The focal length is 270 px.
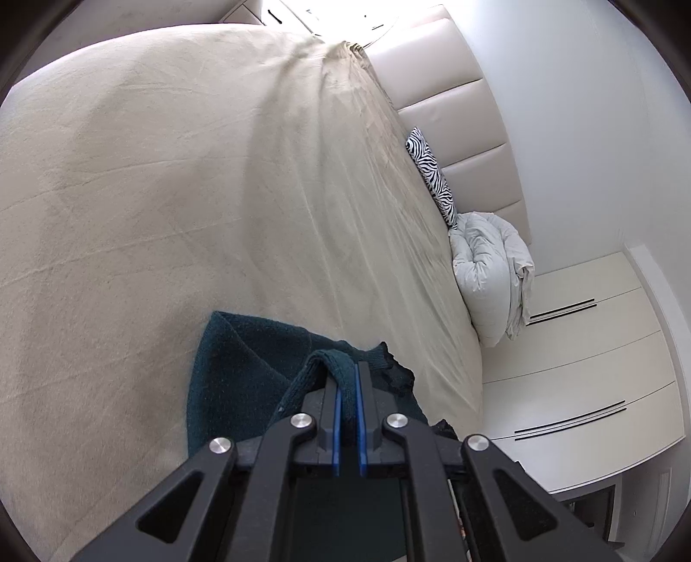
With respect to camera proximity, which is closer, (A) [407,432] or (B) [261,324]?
(A) [407,432]

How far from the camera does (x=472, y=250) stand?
129.1 centimetres

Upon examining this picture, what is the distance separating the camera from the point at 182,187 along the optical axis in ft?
0.483

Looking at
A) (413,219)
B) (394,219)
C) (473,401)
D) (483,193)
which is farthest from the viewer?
(483,193)

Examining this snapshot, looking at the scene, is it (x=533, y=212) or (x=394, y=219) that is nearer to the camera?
(x=394, y=219)

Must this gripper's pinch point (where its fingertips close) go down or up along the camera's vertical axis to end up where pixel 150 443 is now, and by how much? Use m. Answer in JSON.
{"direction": "down", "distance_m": 0.044}

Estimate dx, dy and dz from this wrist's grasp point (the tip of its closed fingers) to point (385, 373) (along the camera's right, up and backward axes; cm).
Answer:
(5.2, -6.3, -20.0)

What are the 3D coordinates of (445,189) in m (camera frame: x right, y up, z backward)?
(0.585, 0.627, -1.359)

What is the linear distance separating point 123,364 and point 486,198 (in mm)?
1949

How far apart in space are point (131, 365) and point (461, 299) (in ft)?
4.183

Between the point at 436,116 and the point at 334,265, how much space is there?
1.515m

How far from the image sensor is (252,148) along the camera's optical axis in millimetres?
215

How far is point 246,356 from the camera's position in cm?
16.2

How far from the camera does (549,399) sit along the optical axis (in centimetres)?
148.1

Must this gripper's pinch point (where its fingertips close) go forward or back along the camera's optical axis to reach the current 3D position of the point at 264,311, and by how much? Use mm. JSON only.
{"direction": "forward", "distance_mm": 68}

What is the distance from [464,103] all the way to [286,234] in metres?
1.622

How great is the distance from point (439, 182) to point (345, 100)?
0.983 meters

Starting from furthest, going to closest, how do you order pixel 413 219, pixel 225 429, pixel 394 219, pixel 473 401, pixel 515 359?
pixel 515 359 → pixel 473 401 → pixel 413 219 → pixel 394 219 → pixel 225 429

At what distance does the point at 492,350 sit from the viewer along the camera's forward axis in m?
2.030

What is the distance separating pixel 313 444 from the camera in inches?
2.72

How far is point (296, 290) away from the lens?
236mm

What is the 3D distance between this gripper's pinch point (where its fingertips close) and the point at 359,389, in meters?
0.036

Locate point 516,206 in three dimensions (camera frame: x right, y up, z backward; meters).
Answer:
(1.250, 0.667, -1.546)

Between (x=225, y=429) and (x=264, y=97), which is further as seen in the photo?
(x=264, y=97)

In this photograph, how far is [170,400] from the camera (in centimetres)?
11.6

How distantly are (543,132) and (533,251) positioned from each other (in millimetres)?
1105

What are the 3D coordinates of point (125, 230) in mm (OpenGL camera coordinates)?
(-127, 39, -109)
